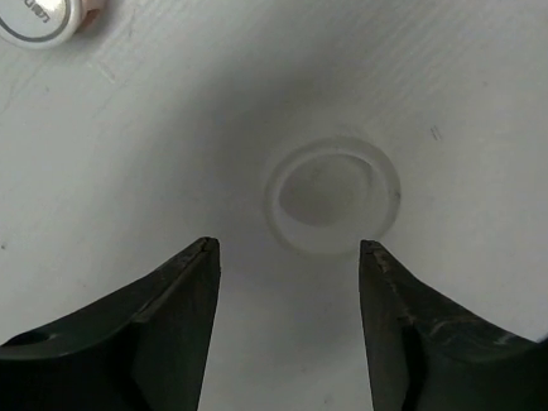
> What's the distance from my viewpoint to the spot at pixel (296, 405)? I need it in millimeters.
246 mm
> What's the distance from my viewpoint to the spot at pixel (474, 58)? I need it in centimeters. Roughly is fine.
18 cm
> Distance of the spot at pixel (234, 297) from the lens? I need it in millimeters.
215 mm
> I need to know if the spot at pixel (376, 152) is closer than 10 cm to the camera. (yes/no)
No
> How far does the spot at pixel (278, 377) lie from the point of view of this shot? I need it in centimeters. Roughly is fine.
24 cm
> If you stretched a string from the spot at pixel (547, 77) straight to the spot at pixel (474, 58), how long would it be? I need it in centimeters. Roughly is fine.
3 cm
